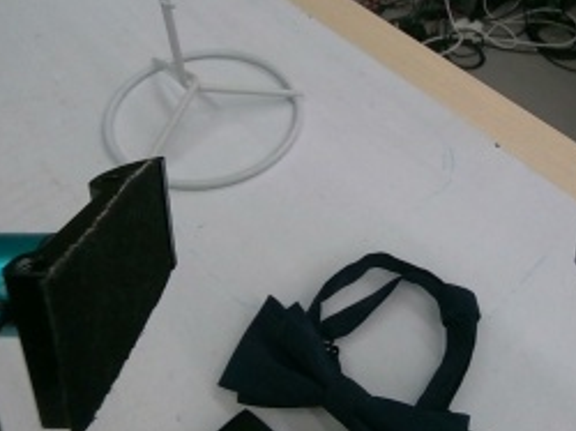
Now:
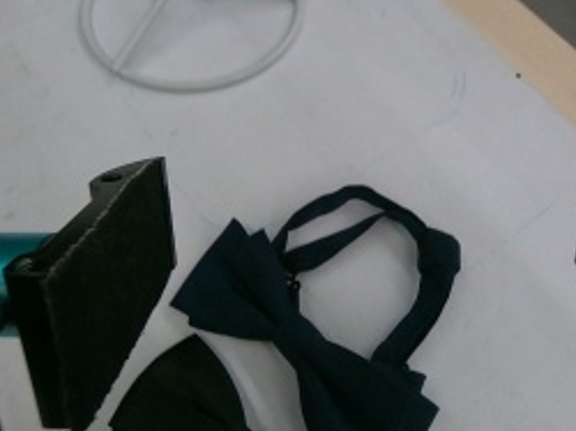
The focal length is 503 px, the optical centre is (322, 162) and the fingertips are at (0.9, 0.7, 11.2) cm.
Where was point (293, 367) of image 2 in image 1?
[345, 426]
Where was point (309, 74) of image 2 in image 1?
[316, 163]
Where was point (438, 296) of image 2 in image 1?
[466, 343]
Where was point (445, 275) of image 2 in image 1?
[469, 324]
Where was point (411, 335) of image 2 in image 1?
[447, 383]
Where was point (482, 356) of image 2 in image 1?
[514, 397]
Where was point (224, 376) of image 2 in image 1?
out of view
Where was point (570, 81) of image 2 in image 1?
[542, 146]
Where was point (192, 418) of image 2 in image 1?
out of view
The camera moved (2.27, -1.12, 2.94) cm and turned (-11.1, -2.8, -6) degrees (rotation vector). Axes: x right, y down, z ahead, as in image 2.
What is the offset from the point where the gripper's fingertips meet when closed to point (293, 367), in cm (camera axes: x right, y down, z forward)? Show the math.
In image 1: (345, 426)
Lens distortion: small
Without the rotation = (345, 426) rotated by (11.1, 2.8, 6) degrees = (346, 315)
Shift in x = 346 − 293 = 53 px
Pixels from centre = 346 − 322 = 24 px
Depth = (focal length × move right − pixels from centre × move ahead) / shift = (503 × 2.27 − 24 × 2.94) / 53 = (1141.81 − 70.56) / 53 = 1071.25 / 53 = 20.2 cm
Right of the camera = (x − centre x) × depth / focal length = (293 − 322) × 20.2 / 503 = -1.2 cm
Down from the camera = (y − centre y) × depth / focal length = (367 − 162) × 20.2 / 503 = 8.2 cm
From the fingertips = (right, down, depth) − fingertips = (-1.2, 8.2, 20.2) − (0.9, 0.7, 11.2) = (-2.1, 7.5, 9.0) cm
Between the fingers? no
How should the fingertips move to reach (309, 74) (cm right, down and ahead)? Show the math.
In image 1: (316, 163)
Lens distortion: small
Without the rotation = (316, 163) rotated by (11.1, 2.8, 6) degrees = (346, 65)
Shift in x = 346 − 309 = 37 px
Pixels from centre = 346 − 322 = 24 px
Depth = (focal length × move right − pixels from centre × move ahead) / shift = (503 × 2.27 − 24 × 2.94) / 37 = (1141.81 − 70.56) / 37 = 1071.25 / 37 = 29.0 cm
Right of the camera = (x − centre x) × depth / focal length = (309 − 322) × 29.0 / 503 = -0.7 cm
Down from the camera = (y − centre y) × depth / focal length = (74 − 162) × 29.0 / 503 = -5.1 cm
From the fingertips = (right, down, depth) − fingertips = (-0.7, -5.1, 29.0) − (0.9, 0.7, 11.2) = (-1.6, -5.8, 17.8) cm
Between the fingers? no
